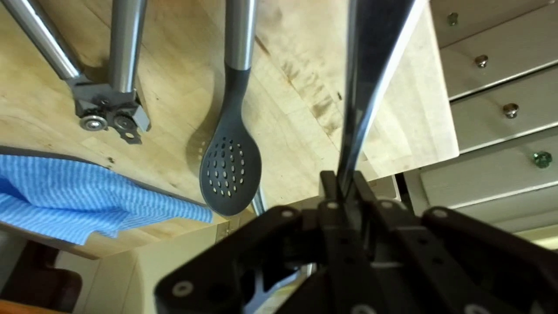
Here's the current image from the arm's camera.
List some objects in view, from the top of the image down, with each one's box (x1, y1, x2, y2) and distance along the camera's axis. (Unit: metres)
- black slotted spoon: [199, 0, 262, 216], 0.352 m
- white drawer cabinet: [440, 3, 558, 100], 0.819 m
- white drawer cabinet: [451, 66, 558, 154], 0.765 m
- white drawer cabinet: [420, 128, 558, 208], 0.685 m
- blue striped cloth: [0, 155, 212, 245], 0.377 m

